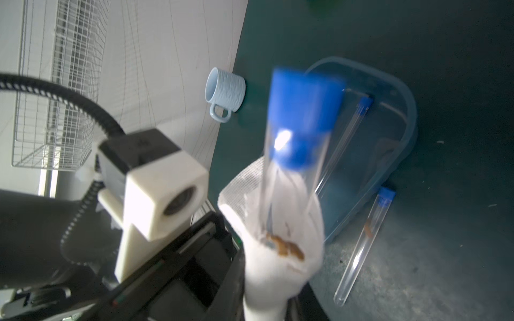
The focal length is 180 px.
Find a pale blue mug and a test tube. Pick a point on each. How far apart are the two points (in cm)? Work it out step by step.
Pale blue mug: at (225, 86), depth ≈ 48.1 cm
Test tube: at (386, 194), depth ≈ 21.6 cm
Difference in the image plane ≈ 32.9 cm
Depth difference = 48.1 - 21.6 = 26.5 cm
Total distance = sqrt(difference in the image plane^2 + depth difference^2) = sqrt(32.9^2 + 26.5^2) = 42.2 cm
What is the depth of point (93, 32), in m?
0.423
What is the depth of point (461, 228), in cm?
17.0
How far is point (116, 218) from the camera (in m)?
0.097
